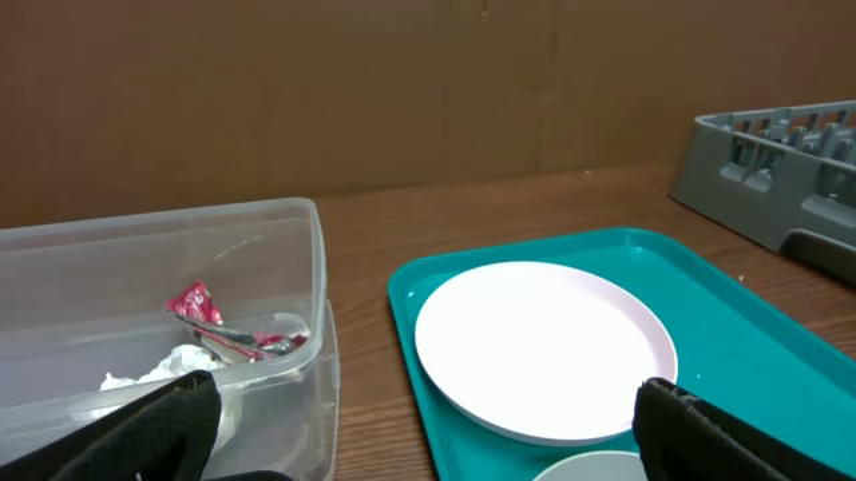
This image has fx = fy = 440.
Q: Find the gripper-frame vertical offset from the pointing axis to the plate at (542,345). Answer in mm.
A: down 148 mm
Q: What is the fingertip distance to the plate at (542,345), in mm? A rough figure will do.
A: about 262 mm
